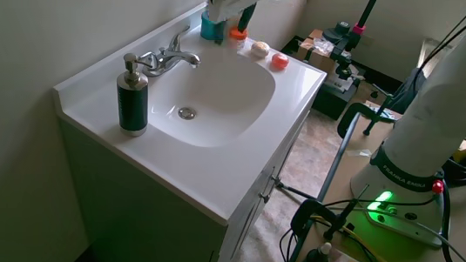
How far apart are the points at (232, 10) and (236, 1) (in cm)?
2.2
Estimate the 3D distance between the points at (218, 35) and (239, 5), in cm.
9.5
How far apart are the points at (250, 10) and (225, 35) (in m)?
0.09
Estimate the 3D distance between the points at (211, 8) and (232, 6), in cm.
4.8
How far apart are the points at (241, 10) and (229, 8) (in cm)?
5.6
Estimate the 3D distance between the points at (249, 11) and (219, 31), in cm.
9.8
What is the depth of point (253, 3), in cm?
82.0
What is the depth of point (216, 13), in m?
0.74
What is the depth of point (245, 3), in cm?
78.8
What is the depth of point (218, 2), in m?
0.72
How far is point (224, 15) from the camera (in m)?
0.75
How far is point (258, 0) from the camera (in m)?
0.83
